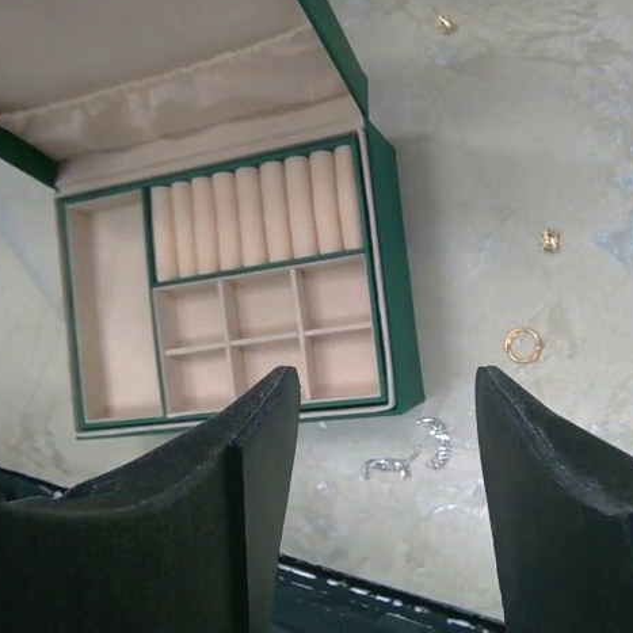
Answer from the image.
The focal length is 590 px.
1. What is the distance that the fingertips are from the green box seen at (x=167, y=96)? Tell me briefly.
Around 0.261 m to the green box seen at (x=167, y=96).
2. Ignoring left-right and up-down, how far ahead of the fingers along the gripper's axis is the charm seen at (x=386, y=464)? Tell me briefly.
0.088 m from the fingertips.
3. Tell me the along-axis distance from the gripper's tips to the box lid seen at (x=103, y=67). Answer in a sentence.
It's 0.220 m.
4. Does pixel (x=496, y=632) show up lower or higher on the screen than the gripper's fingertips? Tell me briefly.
Pixel (x=496, y=632) is lower in the image.
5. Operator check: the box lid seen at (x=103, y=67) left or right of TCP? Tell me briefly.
Looks like left.
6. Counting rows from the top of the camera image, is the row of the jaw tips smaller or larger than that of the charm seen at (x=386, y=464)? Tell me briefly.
The row number is smaller for the jaw tips.
